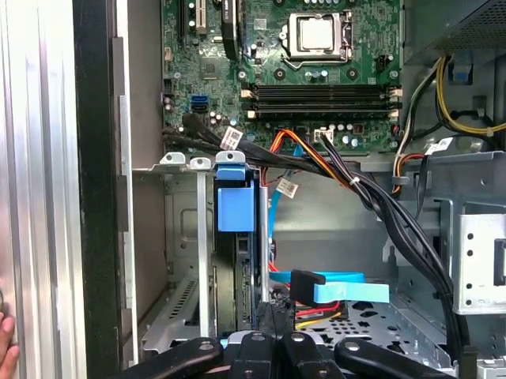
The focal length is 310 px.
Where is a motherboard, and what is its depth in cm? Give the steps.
Pixel: (310, 67)
Edges: (164, 77), (399, 77)
Apparent size = 399 − 164 = 235 px
Real size ≈ 24.5 cm
Distance = focal length × real size / apparent size = 310 × 24.5 / 235 = 32.3 cm
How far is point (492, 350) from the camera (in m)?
0.204
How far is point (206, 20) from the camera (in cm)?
31.3
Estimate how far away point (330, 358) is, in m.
0.097
